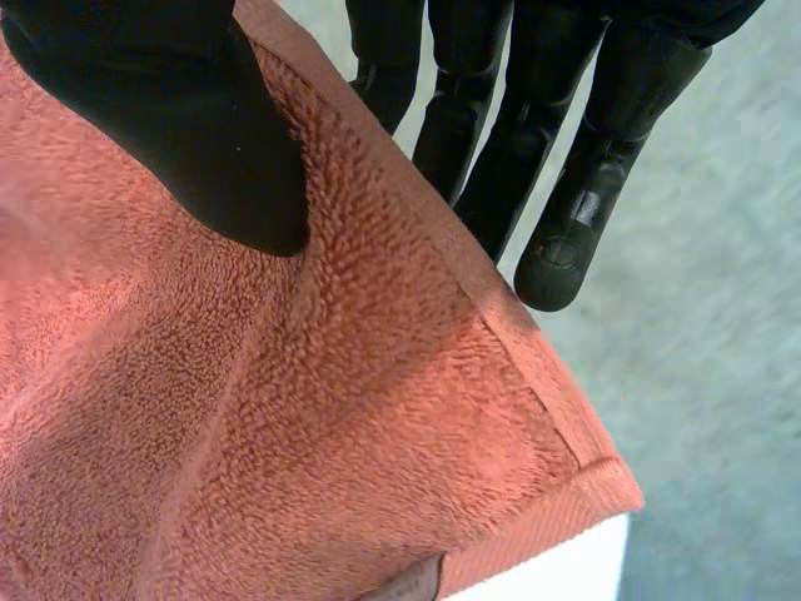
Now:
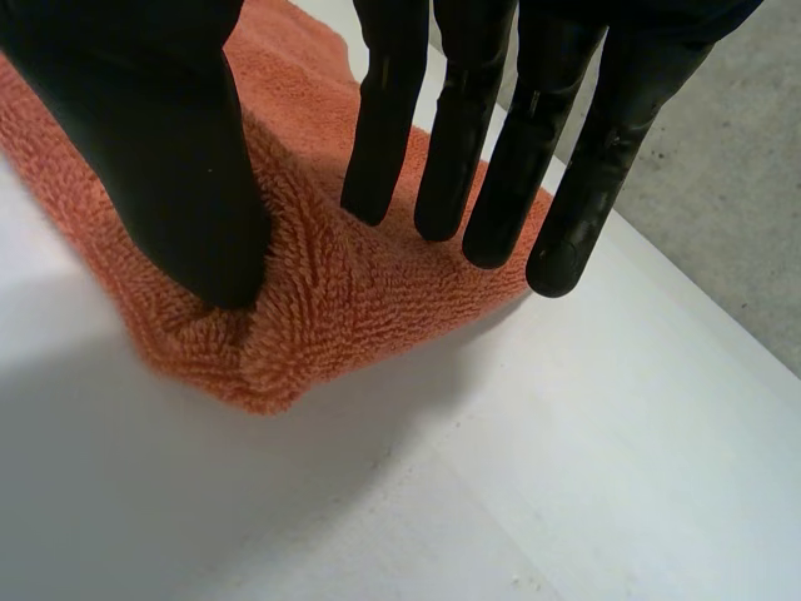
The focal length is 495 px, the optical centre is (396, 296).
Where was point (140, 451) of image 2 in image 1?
out of view
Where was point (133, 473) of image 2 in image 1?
out of view
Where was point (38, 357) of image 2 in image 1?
out of view
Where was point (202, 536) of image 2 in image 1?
out of view
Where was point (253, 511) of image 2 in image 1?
out of view
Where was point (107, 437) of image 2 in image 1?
out of view
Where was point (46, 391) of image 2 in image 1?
out of view
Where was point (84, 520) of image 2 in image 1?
out of view
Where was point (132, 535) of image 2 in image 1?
out of view
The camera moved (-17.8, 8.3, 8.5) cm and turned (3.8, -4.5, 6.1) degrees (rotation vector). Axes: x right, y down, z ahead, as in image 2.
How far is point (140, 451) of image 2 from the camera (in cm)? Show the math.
Match in image 1: out of view, so can't triangulate
Depth by eye ≈ 18.4 cm
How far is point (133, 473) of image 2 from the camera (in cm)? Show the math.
Match in image 1: out of view, so can't triangulate
Depth by eye ≈ 17.9 cm
